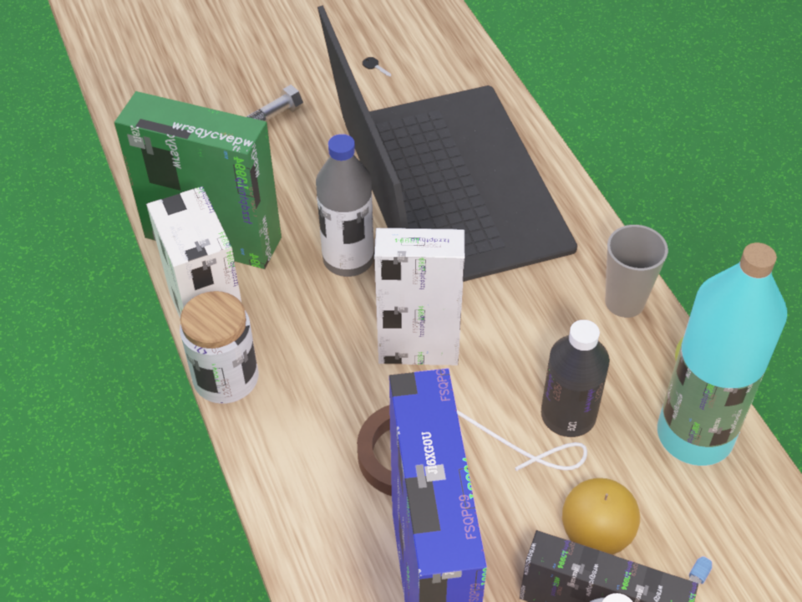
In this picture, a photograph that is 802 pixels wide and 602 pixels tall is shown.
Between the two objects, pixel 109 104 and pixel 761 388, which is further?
pixel 761 388

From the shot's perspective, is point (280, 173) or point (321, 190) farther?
point (280, 173)

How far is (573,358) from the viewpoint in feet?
4.095

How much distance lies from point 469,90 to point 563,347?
1.810ft

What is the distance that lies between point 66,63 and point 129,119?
183.4 cm

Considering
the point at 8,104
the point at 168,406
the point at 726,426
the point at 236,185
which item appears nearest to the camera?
the point at 726,426

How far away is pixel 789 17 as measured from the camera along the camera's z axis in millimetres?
3168

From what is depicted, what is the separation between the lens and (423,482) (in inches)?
39.47

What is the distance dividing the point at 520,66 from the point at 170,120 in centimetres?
182.6

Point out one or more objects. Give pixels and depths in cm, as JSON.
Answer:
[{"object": "jar", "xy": [219, 347], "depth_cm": 128.6}]

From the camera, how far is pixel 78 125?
2929 mm

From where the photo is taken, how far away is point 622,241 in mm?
1413

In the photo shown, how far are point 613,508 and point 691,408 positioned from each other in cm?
13.9

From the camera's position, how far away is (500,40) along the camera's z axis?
122.76 inches

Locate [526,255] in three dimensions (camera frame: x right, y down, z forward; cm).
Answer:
(15.8, -5.7, 149.2)

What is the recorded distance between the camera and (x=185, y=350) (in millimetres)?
1313

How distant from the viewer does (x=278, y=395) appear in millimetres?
1379

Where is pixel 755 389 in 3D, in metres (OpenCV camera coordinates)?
(0.365, 0.091, 1.220)
